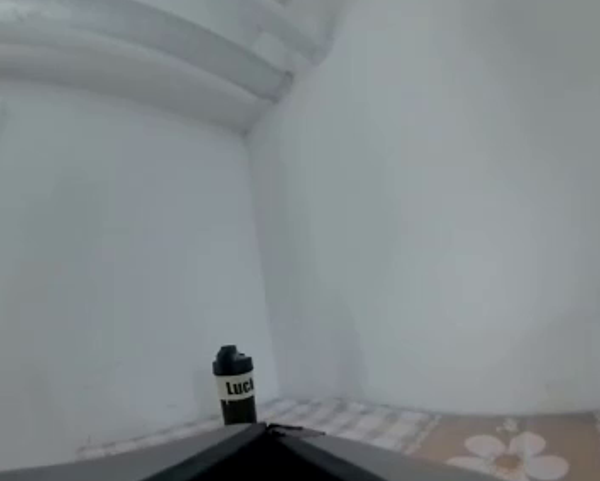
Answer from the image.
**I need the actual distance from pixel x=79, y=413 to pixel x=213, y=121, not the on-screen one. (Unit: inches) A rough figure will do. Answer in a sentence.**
A straight line from pixel x=79, y=413 to pixel x=213, y=121 would be 46 inches long.

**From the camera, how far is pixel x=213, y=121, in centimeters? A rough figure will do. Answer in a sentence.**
In camera coordinates, pixel x=213, y=121 has a depth of 107 centimeters.

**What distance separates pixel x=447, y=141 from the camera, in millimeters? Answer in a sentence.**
Pixel x=447, y=141 has a depth from the camera of 561 millimeters.

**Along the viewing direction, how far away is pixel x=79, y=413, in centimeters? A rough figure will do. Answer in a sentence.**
The z-distance from the camera to pixel x=79, y=413 is 38 centimeters.

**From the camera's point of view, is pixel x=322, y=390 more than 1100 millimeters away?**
nope

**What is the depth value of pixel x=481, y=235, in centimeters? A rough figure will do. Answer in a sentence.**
Pixel x=481, y=235 lies at roughly 49 centimeters from the camera.

